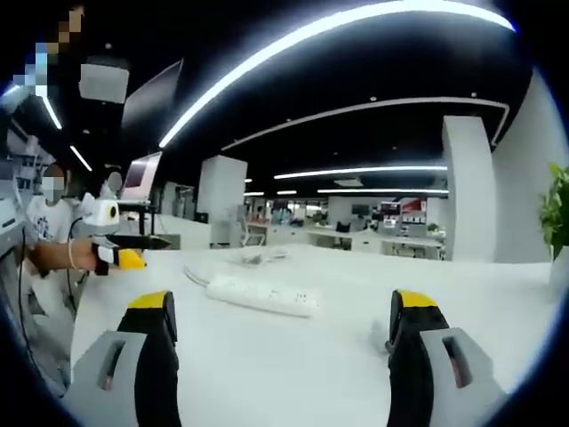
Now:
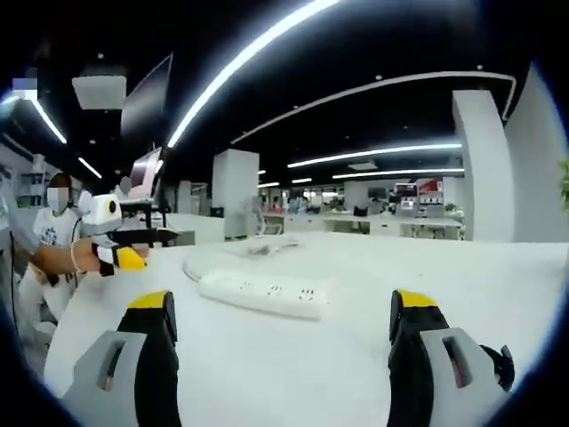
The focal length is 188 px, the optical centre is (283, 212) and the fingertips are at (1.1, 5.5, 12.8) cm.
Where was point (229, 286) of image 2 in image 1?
[234, 289]
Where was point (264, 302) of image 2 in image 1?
[266, 303]
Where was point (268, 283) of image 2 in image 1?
[268, 287]
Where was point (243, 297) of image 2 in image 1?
[248, 299]
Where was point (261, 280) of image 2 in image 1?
[262, 285]
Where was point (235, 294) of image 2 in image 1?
[241, 297]
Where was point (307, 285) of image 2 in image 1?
[300, 291]
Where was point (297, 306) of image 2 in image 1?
[294, 307]
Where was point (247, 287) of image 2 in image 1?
[251, 291]
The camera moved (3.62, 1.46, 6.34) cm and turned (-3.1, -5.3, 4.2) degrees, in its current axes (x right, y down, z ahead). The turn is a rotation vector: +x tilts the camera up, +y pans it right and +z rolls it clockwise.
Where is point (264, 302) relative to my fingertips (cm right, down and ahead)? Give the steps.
Match in image 1: (266, 303)
Lens distortion: small
Corrected for the turn = (266, 303) rotated by (3.1, 5.3, -4.2) degrees = (290, 291)
Shift in x = 290 - 264 = 26 px
Pixels from centre = 290 - 283 = 7 px
Depth = (focal length * move right - pixels from centre * move ahead) / shift = (188 * 3.62 - 7 * 6.34) / 26 = (680.56 - 44.38) / 26 = 636.18 / 26 = 24.5 cm
Right of the camera ≈ -2.6 cm
Down from the camera ≈ 12.7 cm
From the fingertips = (right, down, depth) - fingertips = (-2.6, 12.7, 24.5) - (1.1, 5.5, 12.8) = (-3.7, 7.2, 11.7) cm
Between the fingers? no
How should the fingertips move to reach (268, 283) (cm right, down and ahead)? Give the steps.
Match in image 1: (268, 287)
Lens distortion: small
Corrected for the turn = (268, 287) rotated by (3.1, 5.3, -4.2) degrees = (291, 276)
Shift in x = 291 - 268 = 23 px
Pixels from centre = 291 - 283 = 8 px
Depth = (focal length * move right - pixels from centre * move ahead) / shift = (188 * 3.62 - 8 * 6.34) / 23 = (680.56 - 50.72) / 23 = 629.84 / 23 = 27.4 cm
Right of the camera ≈ -2.3 cm
Down from the camera ≈ 10.8 cm
From the fingertips = (right, down, depth) - fingertips = (-2.3, 10.8, 27.4) - (1.1, 5.5, 12.8) = (-3.4, 5.3, 14.6) cm
Between the fingers? no
